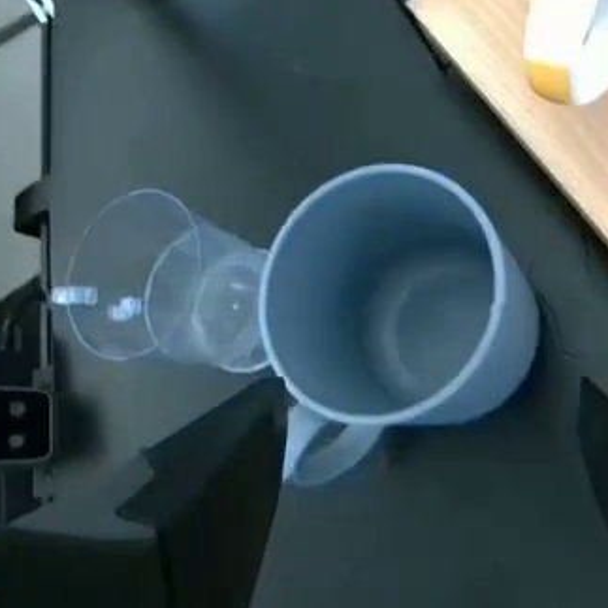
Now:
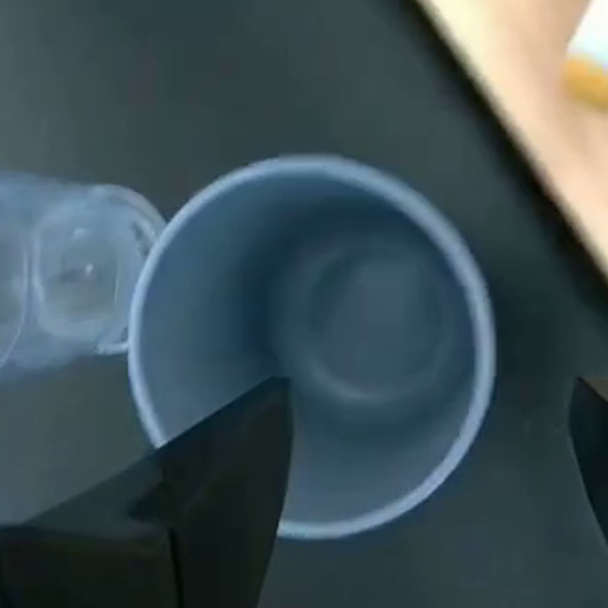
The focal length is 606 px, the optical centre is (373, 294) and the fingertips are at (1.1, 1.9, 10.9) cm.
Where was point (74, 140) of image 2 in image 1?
[240, 193]
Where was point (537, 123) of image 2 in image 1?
[552, 144]
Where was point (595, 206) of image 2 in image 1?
[598, 196]
